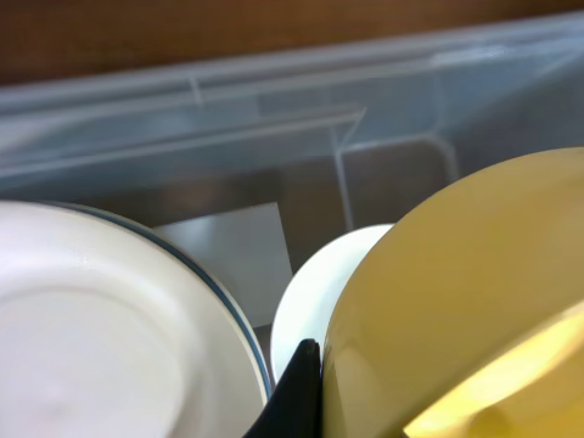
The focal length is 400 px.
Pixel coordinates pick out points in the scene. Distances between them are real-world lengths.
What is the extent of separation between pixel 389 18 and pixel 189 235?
18.2 cm

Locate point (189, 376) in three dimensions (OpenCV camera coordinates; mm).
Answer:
(-55, 85, 218)

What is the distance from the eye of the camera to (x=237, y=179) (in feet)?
0.781

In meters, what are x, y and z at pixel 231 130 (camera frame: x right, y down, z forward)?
(-0.035, -0.052, 0.237)

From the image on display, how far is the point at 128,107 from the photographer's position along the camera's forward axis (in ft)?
0.761

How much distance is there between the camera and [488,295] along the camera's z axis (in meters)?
0.054

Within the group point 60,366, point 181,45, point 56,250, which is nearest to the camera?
point 56,250

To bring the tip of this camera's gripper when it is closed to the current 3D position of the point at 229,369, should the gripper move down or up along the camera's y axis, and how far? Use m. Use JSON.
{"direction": "down", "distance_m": 0.040}

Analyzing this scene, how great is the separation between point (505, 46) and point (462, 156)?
79 millimetres

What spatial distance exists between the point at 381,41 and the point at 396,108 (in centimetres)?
4.3

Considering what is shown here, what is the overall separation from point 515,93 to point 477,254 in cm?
24.3

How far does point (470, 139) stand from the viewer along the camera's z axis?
250 millimetres

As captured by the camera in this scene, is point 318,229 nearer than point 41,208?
No

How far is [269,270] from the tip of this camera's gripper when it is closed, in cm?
14.8

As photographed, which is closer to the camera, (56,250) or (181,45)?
(56,250)

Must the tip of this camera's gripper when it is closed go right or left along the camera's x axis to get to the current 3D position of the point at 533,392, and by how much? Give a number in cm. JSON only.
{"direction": "right", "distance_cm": 6.3}

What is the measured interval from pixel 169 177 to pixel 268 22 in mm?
108

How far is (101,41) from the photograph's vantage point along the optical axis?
0.756 feet

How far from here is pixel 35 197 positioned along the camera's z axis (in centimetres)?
23.1

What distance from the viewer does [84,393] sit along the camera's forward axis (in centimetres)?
21.6

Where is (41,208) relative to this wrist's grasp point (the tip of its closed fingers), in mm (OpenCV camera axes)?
(-105, -38, 68)

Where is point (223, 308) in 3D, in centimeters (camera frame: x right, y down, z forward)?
(-3.0, 4.0, 18.2)

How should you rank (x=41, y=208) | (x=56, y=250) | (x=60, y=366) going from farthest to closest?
(x=60, y=366)
(x=56, y=250)
(x=41, y=208)

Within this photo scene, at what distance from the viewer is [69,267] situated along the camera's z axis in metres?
0.200

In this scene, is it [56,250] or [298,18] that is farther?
[298,18]

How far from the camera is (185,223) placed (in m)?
0.236

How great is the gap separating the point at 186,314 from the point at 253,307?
4.8cm
